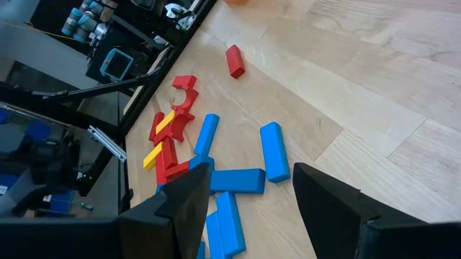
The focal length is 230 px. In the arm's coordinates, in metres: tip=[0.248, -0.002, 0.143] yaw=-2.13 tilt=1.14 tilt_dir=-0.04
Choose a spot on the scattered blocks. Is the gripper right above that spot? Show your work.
Scattered blocks: pixel (238, 179)
Where the gripper would land: (374, 216)
Offset right in the image ≈ -0.147 m
Offset up in the image ≈ 0.066 m
Image right, in the arm's axes = (cos(yaw), sin(yaw)) = (cos(-2.13), sin(-2.13)) = (-0.531, -0.848)
Image up, in the arm's axes = (-sin(yaw), cos(yaw)) = (0.848, -0.531)
Move = offset right × image right + offset up × image up = -0.147 × (-0.531, -0.848) + 0.066 × (0.848, -0.531) = (0.134, 0.090) m
Goal = tip + move = (0.248, -0.002) + (0.134, 0.090) = (0.382, 0.088) m
Length of the move = √(0.134² + 0.090²) = 0.161 m
Lined up (within 0.02 m)? 0.161 ≥ 0.02, so no
